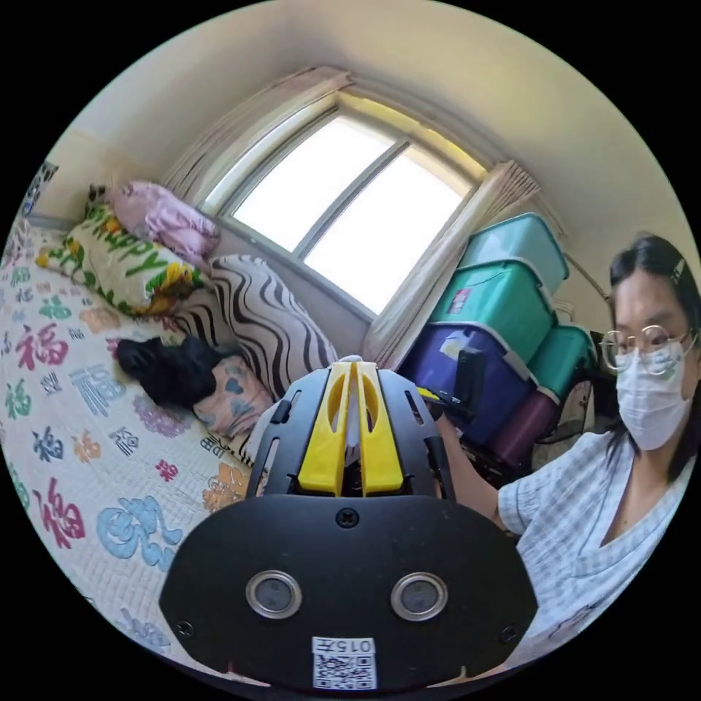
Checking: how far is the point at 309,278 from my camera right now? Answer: About 107.0 centimeters
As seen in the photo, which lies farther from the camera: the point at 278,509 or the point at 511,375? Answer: The point at 511,375
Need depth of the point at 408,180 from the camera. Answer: About 111.8 centimeters
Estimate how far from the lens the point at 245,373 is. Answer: About 61.0 centimeters
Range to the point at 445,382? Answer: About 65.2 centimeters
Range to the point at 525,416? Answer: About 62.3 centimeters
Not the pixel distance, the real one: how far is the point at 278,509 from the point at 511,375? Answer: About 80.5 centimeters
